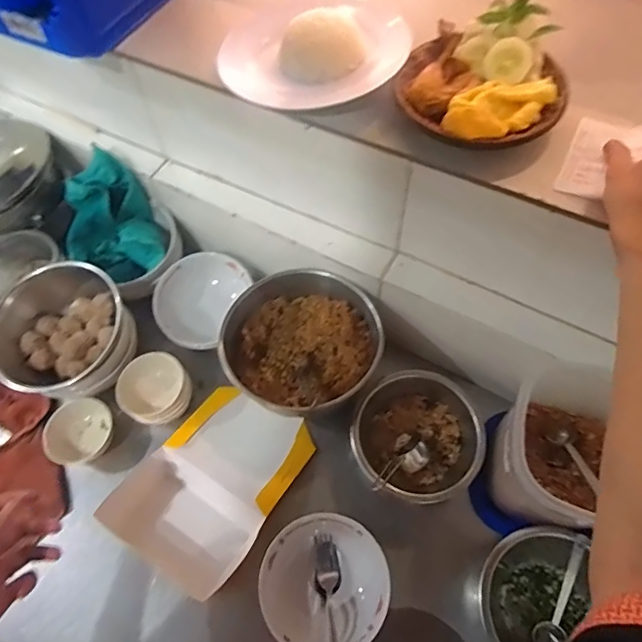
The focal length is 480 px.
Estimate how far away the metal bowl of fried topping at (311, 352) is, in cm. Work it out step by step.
Opposite edges: (217, 343), (384, 343)
Real span ≈ 24.3 cm
Span in pixels = 384 - 217 = 167 px
Depth = focal length · real span / span in pixels = 480 · 24.3 / 167 = 69.8 cm
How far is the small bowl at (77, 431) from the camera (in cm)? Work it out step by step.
Opposite edges: (42, 432), (112, 432)
Real span ≈ 10.5 cm
Span in pixels = 112 - 42 = 70 px
Depth = focal length · real span / span in pixels = 480 · 10.5 / 70 = 72.0 cm
